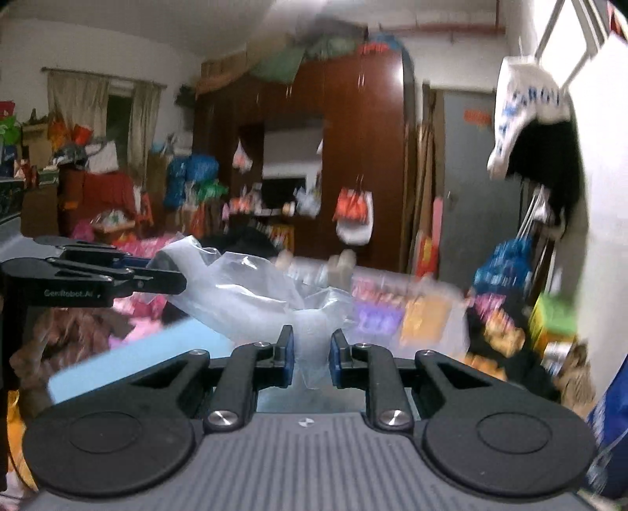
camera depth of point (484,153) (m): 2.15
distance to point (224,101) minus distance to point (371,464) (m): 2.98
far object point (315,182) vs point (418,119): point (315,182)
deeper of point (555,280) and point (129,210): point (129,210)
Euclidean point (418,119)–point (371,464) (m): 3.08
